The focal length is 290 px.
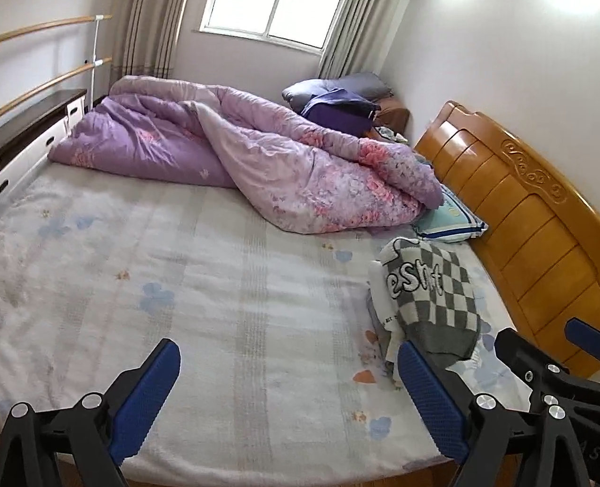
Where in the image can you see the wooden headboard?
(538, 236)

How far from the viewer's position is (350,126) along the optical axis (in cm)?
214.6

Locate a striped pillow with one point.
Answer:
[449,217]

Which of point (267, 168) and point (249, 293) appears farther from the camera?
point (267, 168)

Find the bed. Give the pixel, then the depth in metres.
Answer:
[194, 297], 0.595 metres

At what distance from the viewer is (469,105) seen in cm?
149.2

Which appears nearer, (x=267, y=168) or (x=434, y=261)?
(x=434, y=261)

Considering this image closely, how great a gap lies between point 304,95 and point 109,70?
2.11 m

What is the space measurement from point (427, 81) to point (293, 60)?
4.656ft

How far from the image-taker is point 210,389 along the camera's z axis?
45.9cm

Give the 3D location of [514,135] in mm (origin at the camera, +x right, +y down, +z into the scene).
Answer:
(1119, -583, 1121)

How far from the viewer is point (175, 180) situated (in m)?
0.87

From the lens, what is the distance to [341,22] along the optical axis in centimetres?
231.9

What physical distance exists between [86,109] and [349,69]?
2.57 metres

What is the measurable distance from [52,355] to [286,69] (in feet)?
10.22

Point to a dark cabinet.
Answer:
[15, 142]

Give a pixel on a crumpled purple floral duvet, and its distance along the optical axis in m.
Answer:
[270,166], 0.916 m

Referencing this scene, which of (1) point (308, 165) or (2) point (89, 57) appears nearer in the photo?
(1) point (308, 165)

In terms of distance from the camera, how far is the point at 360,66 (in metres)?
2.71

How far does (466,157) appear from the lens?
1376 mm

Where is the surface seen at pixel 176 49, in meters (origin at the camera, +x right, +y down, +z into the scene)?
(-1.220, -2.027, 2.287)

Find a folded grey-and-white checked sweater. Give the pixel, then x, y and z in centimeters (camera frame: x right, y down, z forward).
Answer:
(435, 297), at (29.3, 11.2, 57.1)

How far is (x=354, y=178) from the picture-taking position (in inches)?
38.23
